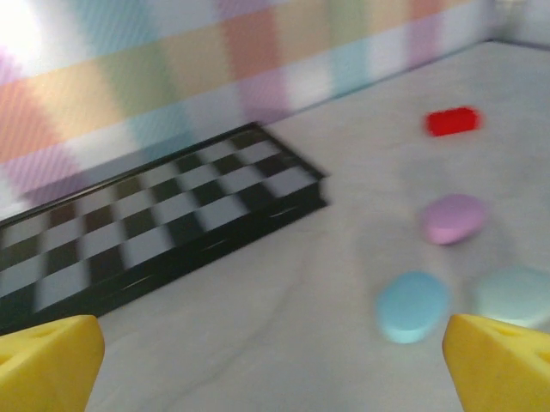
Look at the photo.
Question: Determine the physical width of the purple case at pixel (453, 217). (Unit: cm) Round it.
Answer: 6 centimetres

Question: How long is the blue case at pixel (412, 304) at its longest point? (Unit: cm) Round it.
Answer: 6 centimetres

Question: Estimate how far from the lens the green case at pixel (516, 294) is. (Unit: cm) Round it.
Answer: 24 centimetres

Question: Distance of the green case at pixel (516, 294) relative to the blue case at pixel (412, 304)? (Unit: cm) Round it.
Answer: 7 centimetres

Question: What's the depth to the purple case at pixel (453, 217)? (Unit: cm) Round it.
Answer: 31 centimetres

